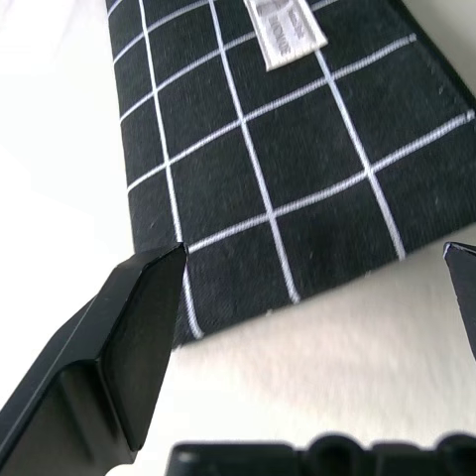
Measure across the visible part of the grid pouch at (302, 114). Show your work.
Physical span ≈ 12.7 cm
Endpoints: (127, 178), (446, 62)
Span in the image = √((446 - 127)² + (178 - 62)²) = 339 px
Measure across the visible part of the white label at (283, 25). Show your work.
Physical span ≈ 2.3 cm
Endpoints: (257, 35), (313, 16)
Span in the image = √((313 - 257)² + (35 - 16)²) = 59 px
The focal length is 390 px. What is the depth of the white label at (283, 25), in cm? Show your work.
Distance from the camera = focal length × physical span / span in the image = 390 × 2.3 / 59 = 15.2 cm
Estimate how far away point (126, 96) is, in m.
0.177
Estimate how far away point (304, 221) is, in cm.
12.4
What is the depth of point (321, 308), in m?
0.126
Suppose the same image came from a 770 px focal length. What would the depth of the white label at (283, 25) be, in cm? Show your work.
Distance from the camera = focal length × physical span / span in the image = 770 × 2.3 / 59 = 30.0 cm
